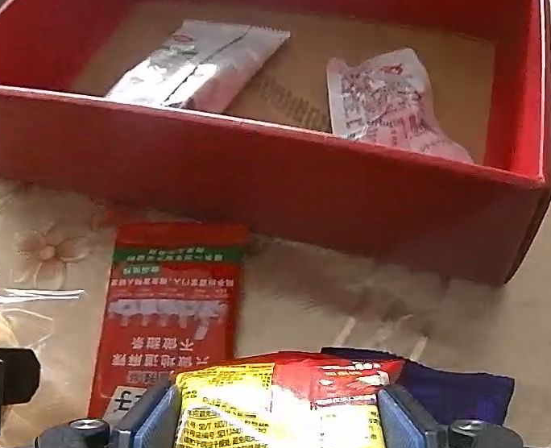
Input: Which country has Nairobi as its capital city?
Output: Nairobi is the capital city of Kenya.
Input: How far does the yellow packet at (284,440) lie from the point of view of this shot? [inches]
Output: ~4.8 inches
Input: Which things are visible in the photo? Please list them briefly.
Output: An open red box, several snack-like packets, a patterned surface and gripper fingers.
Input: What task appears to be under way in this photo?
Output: The gripper appears to be moving packets between the table and the open red box.
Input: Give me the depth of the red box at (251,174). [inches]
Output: ~9.1 inches
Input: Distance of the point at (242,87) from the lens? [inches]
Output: ~12.2 inches
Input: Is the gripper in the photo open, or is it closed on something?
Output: Closed on a packet.
